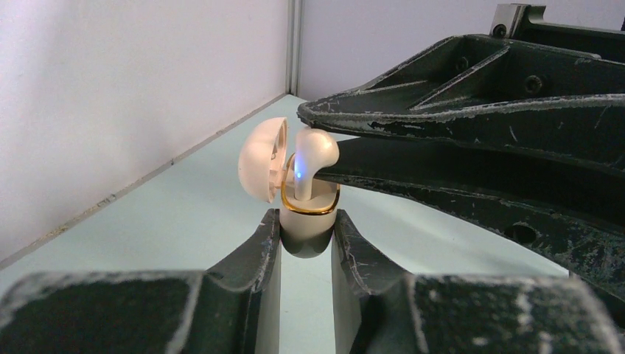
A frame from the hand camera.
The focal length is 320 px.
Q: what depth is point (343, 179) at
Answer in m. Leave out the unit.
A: 0.112
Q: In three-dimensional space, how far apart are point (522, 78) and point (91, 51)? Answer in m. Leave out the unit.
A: 0.536
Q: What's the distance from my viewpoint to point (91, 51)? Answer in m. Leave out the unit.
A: 0.447
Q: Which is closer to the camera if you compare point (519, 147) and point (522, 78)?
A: point (519, 147)
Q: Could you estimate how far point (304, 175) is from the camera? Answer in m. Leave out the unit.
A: 0.106
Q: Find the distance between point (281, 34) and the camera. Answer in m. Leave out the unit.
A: 0.799
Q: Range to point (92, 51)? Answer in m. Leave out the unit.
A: 0.449
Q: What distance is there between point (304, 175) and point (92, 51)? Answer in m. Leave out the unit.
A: 0.499
